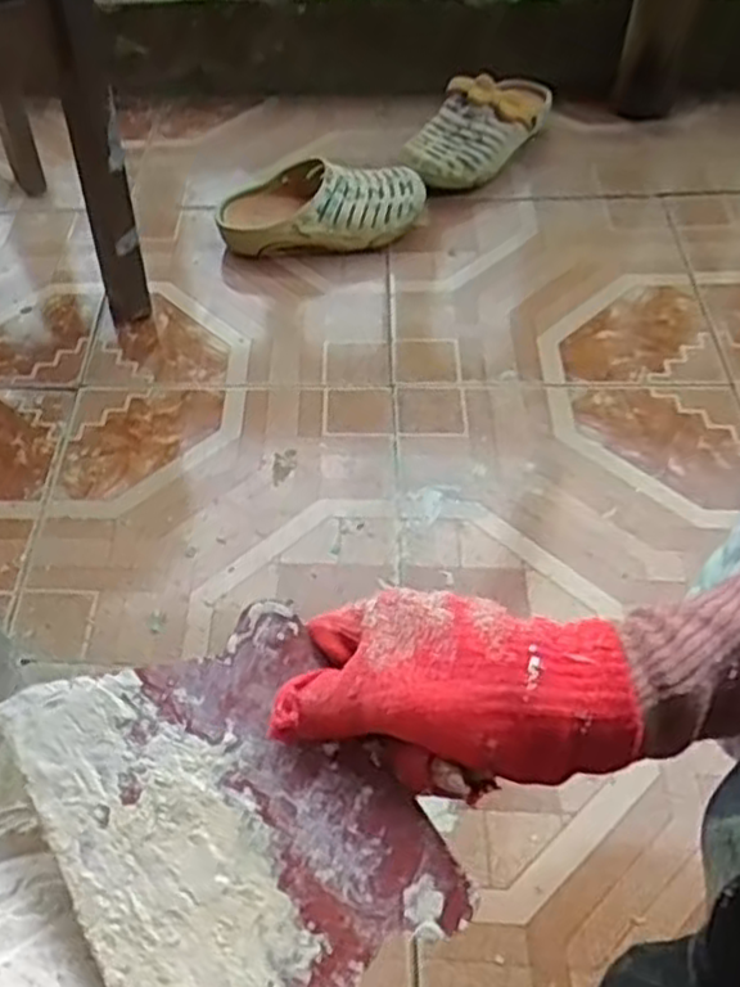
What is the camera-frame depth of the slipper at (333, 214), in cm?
95.2
